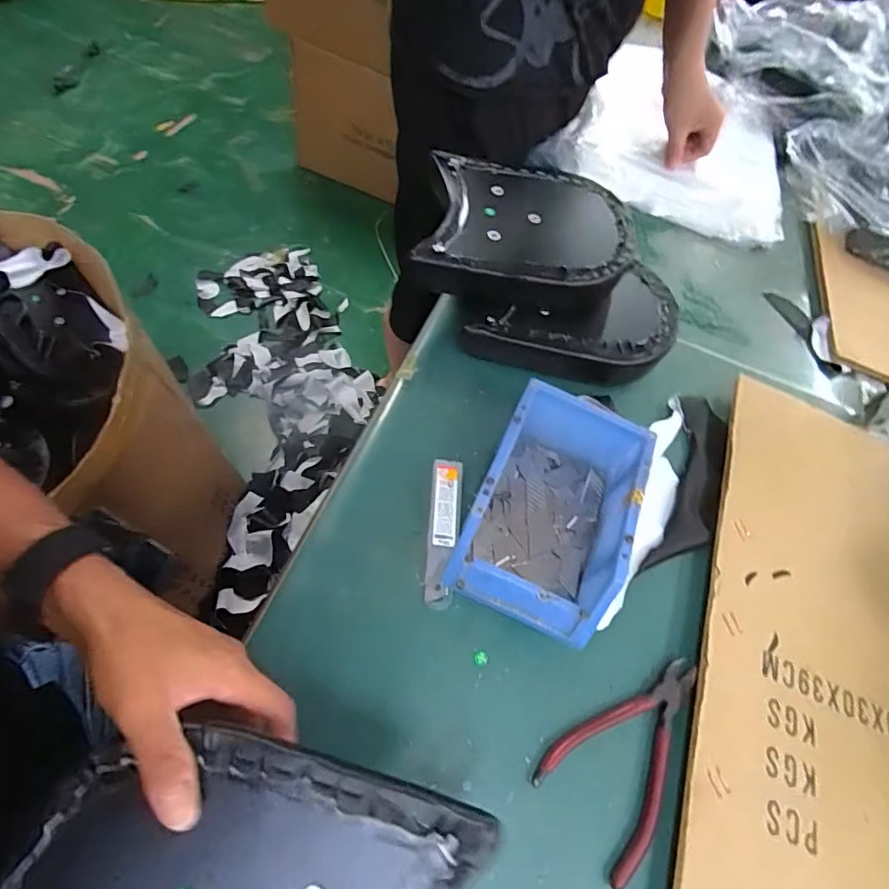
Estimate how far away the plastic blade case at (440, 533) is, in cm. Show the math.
Opposite edges: (449, 461), (437, 608)
True size: about 12.4 cm
Size in the image = sqrt((449 - 437)^2 + (608 - 461)^2) = 147 px
Focal length: about 510 px
Depth = focal length * true size / size in the image = 510 * 12.4 / 147 = 43.0 cm
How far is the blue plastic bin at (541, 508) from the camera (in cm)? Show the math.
Opposite edges: (609, 411), (514, 620)
True size: about 18.9 cm
Size in the image = sqrt((609 - 514)^2 + (620 - 411)^2) = 230 px
Depth = focal length * true size / size in the image = 510 * 18.9 / 230 = 41.9 cm
